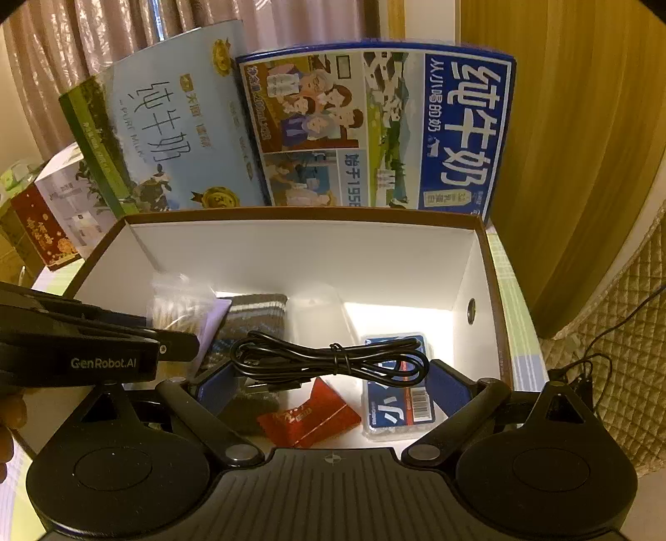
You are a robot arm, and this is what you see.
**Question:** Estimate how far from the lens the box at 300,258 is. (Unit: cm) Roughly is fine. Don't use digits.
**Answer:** twenty-seven centimetres

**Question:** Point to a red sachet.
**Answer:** 308,412

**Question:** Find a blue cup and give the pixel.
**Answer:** not in frame

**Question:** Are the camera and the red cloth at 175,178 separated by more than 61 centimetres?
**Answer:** no red cloth in this image

